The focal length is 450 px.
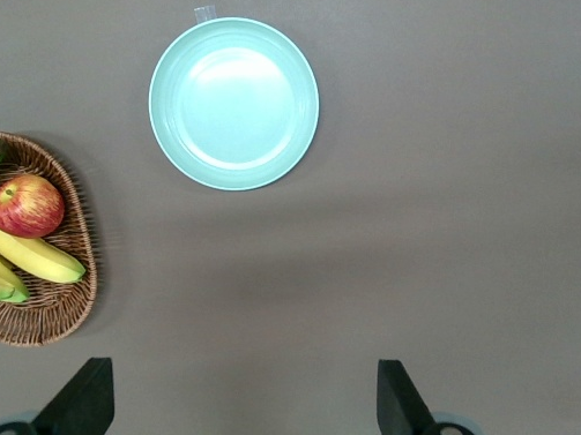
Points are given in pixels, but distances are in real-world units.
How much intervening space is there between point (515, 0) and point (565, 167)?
0.687 ft

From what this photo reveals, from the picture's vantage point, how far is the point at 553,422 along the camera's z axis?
641mm

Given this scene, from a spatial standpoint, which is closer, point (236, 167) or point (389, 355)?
point (236, 167)

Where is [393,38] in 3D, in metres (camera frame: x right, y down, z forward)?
(0.120, -0.209, 0.517)

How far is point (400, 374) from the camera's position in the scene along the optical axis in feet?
0.462

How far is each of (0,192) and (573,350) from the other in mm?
749

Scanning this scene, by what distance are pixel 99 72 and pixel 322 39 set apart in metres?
0.269

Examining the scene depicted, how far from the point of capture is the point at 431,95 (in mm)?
533

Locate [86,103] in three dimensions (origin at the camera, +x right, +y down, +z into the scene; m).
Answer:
(-0.249, -0.139, 0.529)

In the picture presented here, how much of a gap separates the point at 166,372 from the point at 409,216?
38.9 cm

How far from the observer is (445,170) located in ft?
1.821

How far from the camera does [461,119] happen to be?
541mm

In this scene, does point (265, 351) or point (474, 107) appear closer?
point (474, 107)

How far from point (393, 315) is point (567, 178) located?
27.6cm

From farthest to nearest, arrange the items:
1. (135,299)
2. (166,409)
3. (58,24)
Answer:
1. (166,409)
2. (135,299)
3. (58,24)

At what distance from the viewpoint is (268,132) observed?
0.535 metres

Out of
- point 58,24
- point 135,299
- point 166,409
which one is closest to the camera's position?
point 58,24

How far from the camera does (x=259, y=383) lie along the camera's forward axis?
2.047 feet

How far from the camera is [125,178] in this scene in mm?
552

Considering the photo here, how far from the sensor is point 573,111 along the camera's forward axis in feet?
1.772

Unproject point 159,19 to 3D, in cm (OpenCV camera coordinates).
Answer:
(-15.3, -23.3, 50.8)

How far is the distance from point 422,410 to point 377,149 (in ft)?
1.489

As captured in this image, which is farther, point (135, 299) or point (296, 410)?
point (296, 410)
